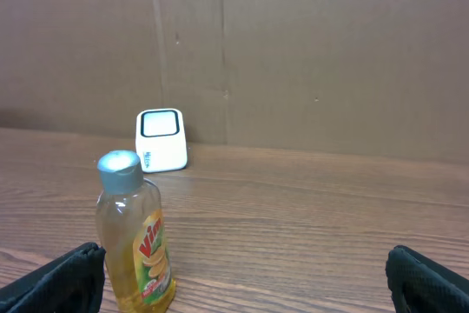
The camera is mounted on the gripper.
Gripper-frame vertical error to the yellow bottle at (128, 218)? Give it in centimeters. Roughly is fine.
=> Down by 7 cm.
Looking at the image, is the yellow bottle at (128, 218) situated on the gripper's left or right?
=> Left.
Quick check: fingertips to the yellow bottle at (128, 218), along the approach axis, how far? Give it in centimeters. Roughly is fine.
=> Around 11 cm.
